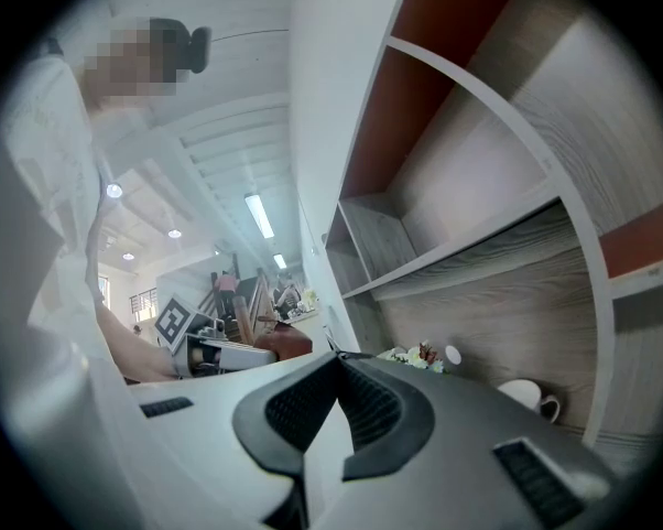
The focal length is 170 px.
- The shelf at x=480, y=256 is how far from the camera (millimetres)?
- The shelf at x=480, y=256 appears at a camera distance of 199 mm.
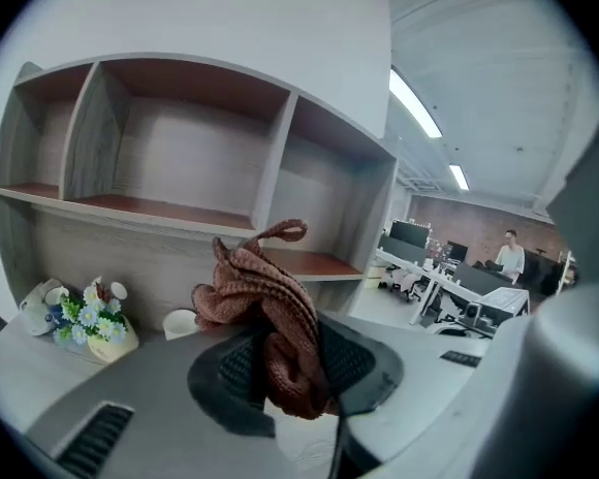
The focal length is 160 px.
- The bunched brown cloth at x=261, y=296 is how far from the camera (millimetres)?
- The bunched brown cloth at x=261, y=296 appears at a camera distance of 82 mm.
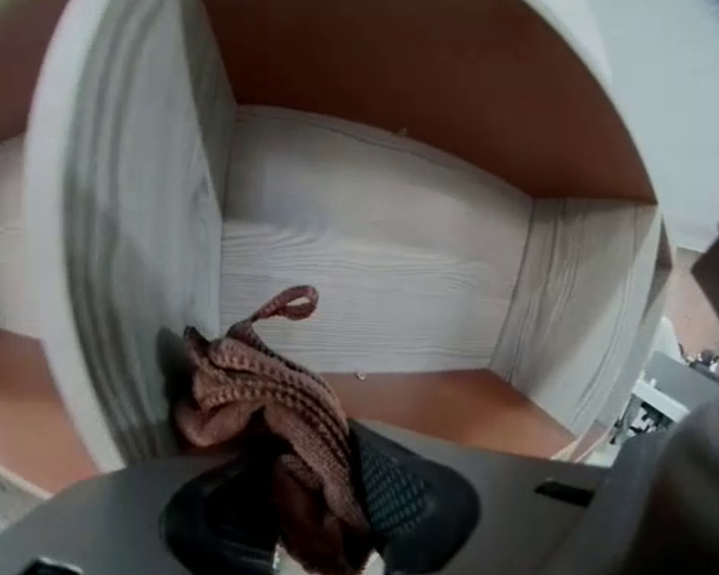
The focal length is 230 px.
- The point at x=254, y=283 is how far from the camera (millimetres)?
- The point at x=254, y=283 appears at a camera distance of 167 mm.
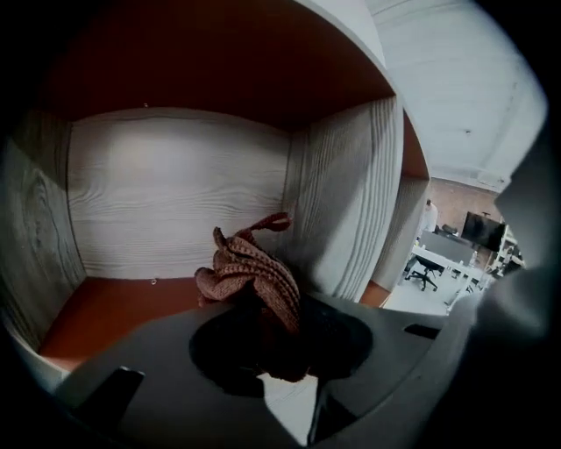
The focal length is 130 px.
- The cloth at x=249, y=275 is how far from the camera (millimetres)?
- The cloth at x=249, y=275 appears at a camera distance of 79 mm.
